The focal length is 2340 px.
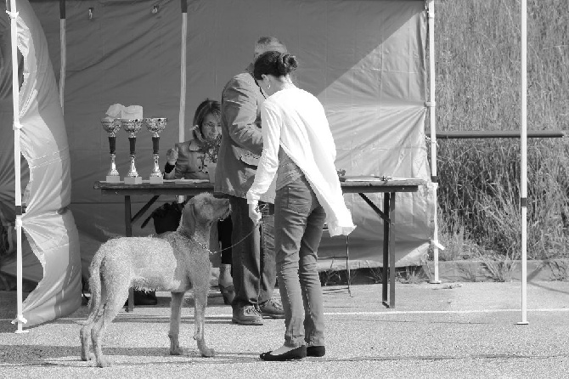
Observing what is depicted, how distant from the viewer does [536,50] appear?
27781 mm

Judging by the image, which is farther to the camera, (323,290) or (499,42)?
(499,42)

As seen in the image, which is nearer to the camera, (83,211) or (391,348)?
(391,348)

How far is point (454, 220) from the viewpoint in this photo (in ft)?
77.3

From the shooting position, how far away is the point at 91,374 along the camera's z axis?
1383 centimetres

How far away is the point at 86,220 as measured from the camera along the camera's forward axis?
68.1 feet

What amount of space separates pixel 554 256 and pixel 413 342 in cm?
678

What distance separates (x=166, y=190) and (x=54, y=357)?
3.23 metres

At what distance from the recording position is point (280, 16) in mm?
21125

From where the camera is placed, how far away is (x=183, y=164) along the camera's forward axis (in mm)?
19281

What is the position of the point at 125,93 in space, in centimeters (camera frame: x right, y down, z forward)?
(-143, -86, 2102)

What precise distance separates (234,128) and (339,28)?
5266 mm

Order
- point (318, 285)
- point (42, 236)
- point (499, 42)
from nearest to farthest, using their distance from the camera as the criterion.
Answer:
point (318, 285) → point (42, 236) → point (499, 42)

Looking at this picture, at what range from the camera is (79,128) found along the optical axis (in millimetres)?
20812

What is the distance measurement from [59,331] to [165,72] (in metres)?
5.01

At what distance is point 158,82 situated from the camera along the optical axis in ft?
69.2

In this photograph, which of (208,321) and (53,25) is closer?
(208,321)

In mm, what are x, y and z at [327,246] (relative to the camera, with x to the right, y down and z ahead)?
(388, 518, 21125)

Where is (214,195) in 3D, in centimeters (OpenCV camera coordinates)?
(-48, 4, 1617)

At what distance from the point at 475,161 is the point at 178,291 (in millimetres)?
9675

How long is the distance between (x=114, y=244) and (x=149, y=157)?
21.7 feet

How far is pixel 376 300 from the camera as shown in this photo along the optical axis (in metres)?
19.4

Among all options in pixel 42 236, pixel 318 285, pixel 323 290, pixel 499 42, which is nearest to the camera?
pixel 318 285
